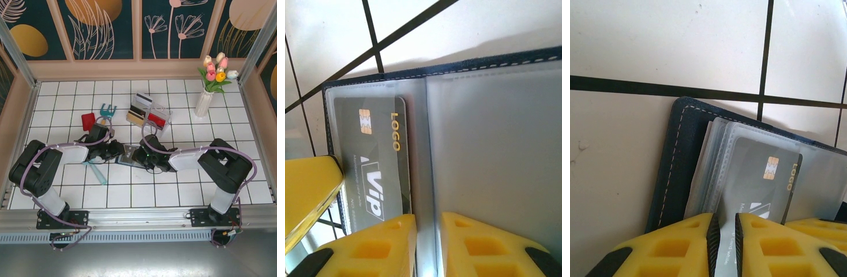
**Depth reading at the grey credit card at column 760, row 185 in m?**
Estimated at 0.106 m.

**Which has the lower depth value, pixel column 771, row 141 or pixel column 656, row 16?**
I'd say pixel column 656, row 16.

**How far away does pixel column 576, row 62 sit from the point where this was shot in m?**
The depth is 0.065 m.

